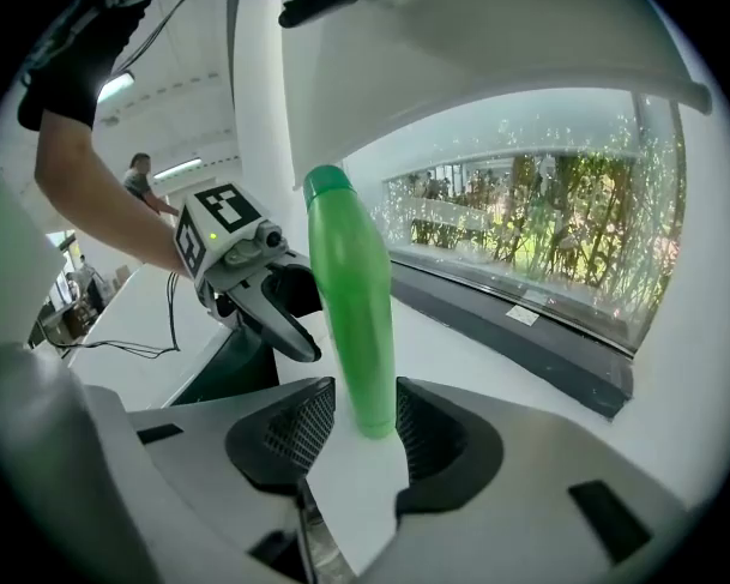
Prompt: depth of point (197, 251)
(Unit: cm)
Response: about 12.0 centimeters

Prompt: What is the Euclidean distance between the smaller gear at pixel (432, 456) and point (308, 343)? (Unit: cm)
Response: no smaller gear in this image

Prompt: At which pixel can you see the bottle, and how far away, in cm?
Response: (350, 317), 10.2 centimeters

